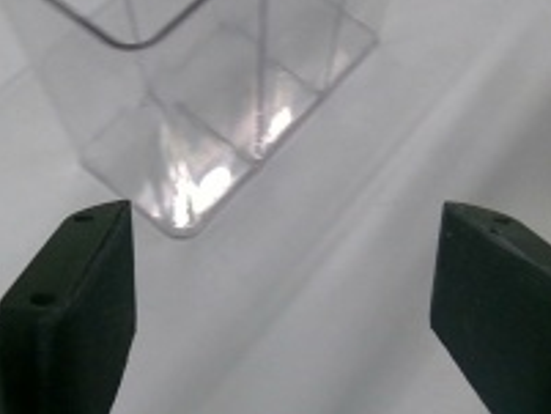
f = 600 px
The box at (215, 78) — depth?
[A] 8 centimetres
[B] 16 centimetres
[C] 29 centimetres

[B]

What's the z-distance of the spot at pixel (80, 207) from the camera?
[A] 38 centimetres
[B] 22 centimetres

[B]

Quick one: how much further out is the spot at pixel (1, 64) than the spot at pixel (368, 308)?
[A] 4 centimetres
[B] 2 centimetres

[A]

How much larger is the depth of the spot at pixel (204, 138) than that of the spot at pixel (28, 12)?
[A] 3 centimetres
[B] 5 centimetres

[A]

Relative to the camera, is the spot at pixel (261, 344) nearer than the spot at pixel (456, 61)?
[A] No
[B] Yes

[B]

Distance of the box at (215, 78) relative to the spot at pixel (368, 308)?
[A] 4 centimetres
[B] 16 centimetres
[C] 10 centimetres
[D] 6 centimetres

[C]

